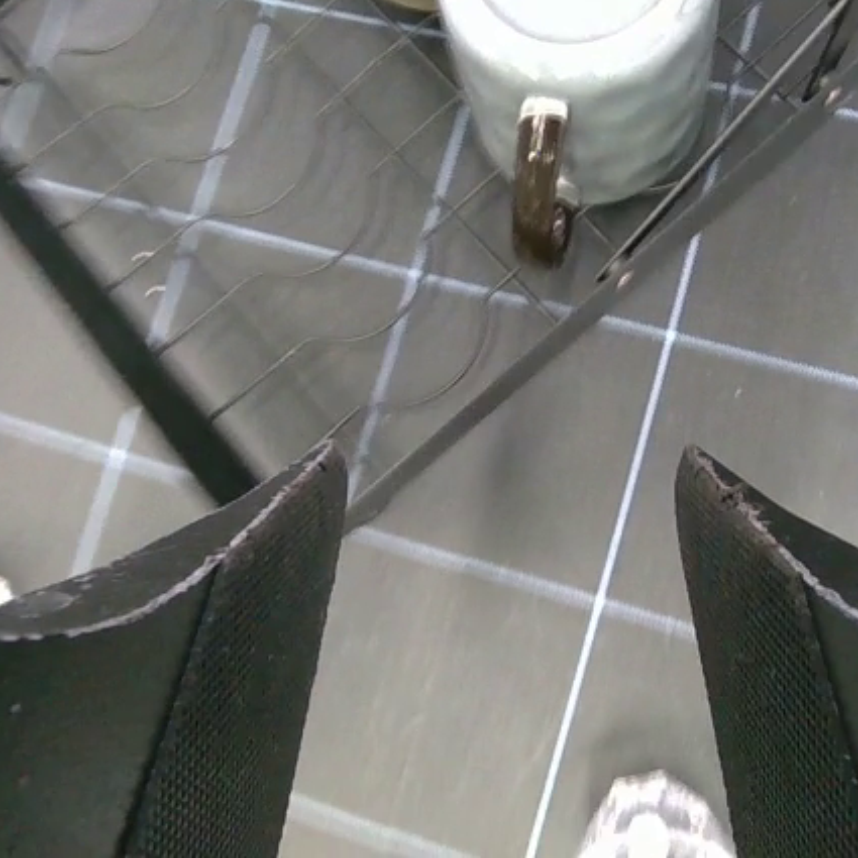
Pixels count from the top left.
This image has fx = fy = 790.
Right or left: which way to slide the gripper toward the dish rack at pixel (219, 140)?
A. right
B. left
B.
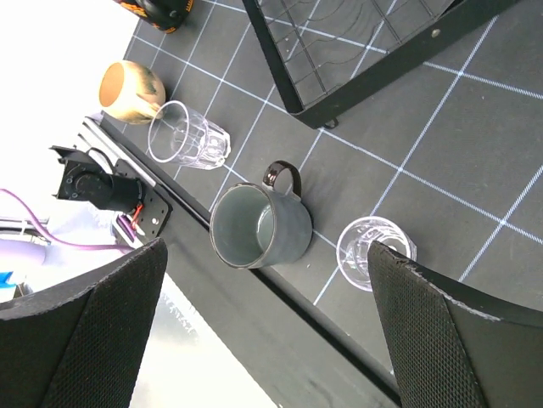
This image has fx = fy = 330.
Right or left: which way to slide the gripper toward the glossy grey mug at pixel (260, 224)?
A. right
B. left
B.
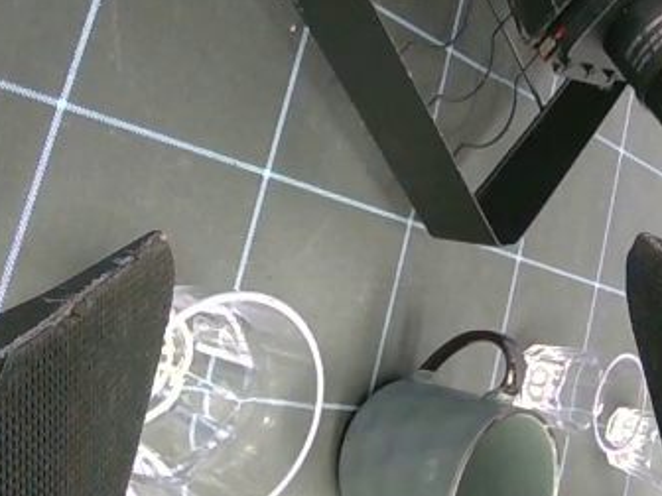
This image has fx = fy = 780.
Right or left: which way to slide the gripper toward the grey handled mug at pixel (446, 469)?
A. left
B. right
B.
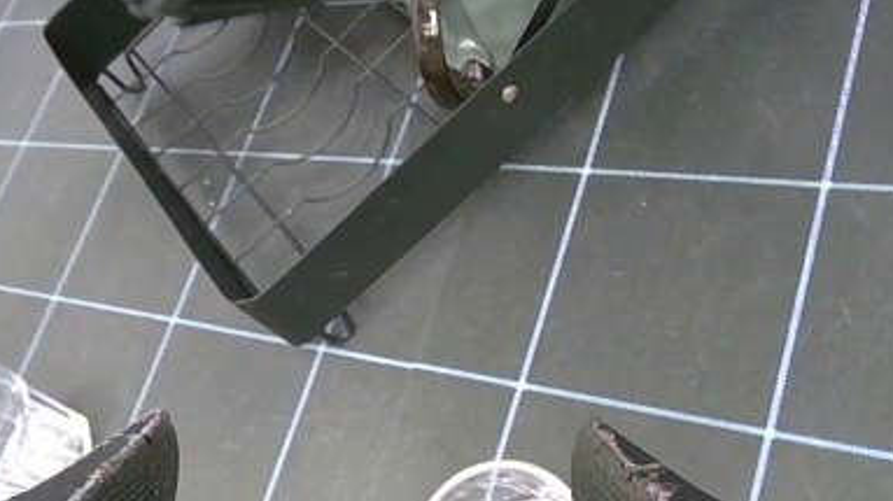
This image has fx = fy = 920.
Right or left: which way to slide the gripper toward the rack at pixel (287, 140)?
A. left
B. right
A.
